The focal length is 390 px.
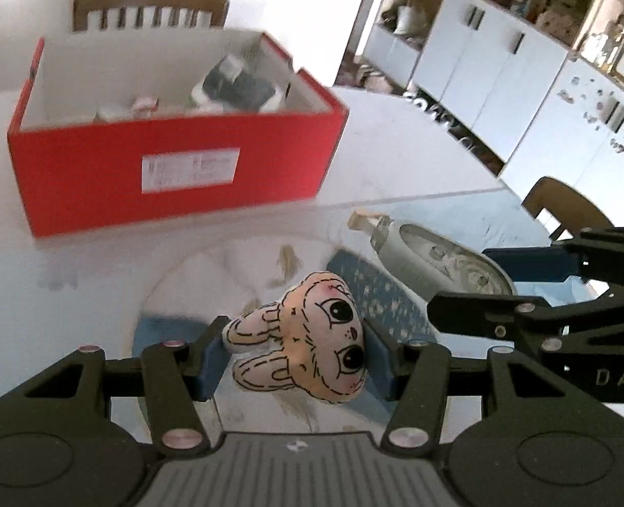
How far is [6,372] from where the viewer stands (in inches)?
7.55

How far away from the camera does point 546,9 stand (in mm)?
1668

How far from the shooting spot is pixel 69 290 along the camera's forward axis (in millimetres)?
249

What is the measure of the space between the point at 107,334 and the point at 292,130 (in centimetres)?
21.4

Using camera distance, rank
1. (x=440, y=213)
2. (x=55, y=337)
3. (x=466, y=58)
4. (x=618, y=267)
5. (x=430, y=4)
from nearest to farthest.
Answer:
(x=618, y=267) → (x=55, y=337) → (x=440, y=213) → (x=466, y=58) → (x=430, y=4)

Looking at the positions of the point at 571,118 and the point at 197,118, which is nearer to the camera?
the point at 197,118

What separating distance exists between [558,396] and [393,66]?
2.990 metres

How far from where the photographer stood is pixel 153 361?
0.090 meters

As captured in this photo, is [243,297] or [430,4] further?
[430,4]

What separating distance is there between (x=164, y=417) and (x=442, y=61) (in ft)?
8.786

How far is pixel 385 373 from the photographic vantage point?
4.03 inches

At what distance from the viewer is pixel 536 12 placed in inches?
69.55

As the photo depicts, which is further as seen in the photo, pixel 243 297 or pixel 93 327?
pixel 243 297

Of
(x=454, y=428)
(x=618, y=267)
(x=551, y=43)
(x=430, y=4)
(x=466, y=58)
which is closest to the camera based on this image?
(x=618, y=267)

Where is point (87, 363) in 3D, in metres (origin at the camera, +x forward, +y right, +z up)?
(0.079, -0.053, -0.027)

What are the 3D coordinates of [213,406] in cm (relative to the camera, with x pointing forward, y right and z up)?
(23.1, -6.3, -10.0)

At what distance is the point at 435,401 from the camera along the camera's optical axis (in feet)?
0.238

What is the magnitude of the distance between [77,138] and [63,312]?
0.124 meters

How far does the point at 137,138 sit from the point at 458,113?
241.2 centimetres

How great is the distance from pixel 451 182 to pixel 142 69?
16.90 inches

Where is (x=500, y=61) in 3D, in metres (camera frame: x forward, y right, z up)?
(1.859, 1.116, 1.098)

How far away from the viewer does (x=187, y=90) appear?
0.438 m

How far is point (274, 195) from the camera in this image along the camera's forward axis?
364mm
